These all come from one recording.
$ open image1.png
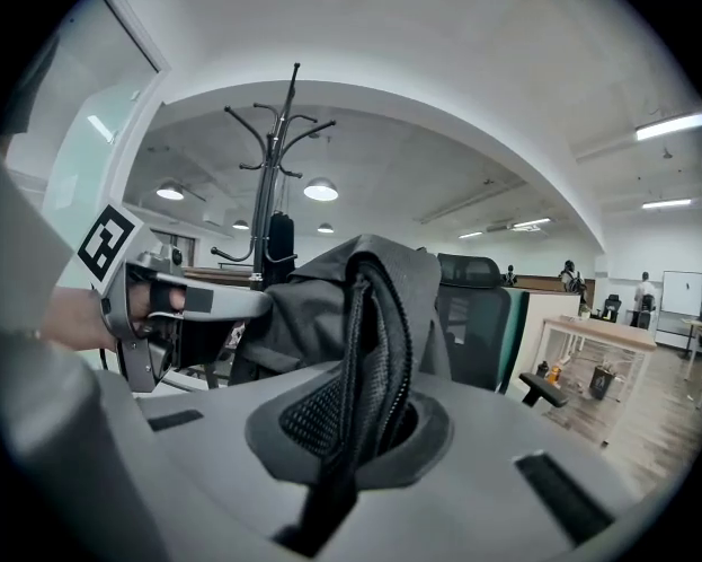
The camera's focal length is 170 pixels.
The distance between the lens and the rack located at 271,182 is 0.48 meters.
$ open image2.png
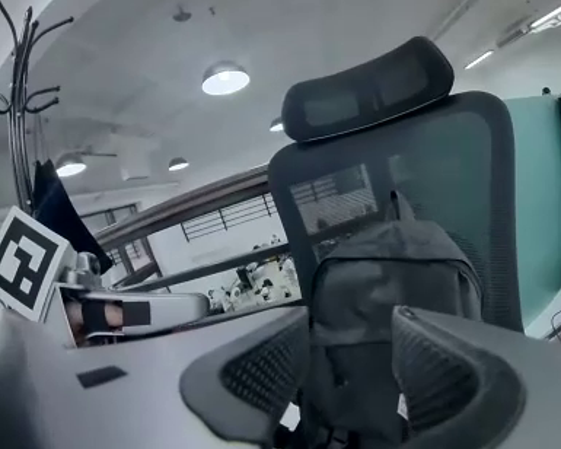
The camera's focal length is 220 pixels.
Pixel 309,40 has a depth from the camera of 2.98 meters.
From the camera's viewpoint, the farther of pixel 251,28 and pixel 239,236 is pixel 239,236.
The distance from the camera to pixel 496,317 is 0.27 meters.
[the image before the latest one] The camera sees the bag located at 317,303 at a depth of 0.14 meters.
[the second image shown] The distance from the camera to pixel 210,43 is 2.69 meters.
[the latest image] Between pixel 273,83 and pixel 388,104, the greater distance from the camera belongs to pixel 273,83.
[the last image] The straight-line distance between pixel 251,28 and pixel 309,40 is 1.03 meters.
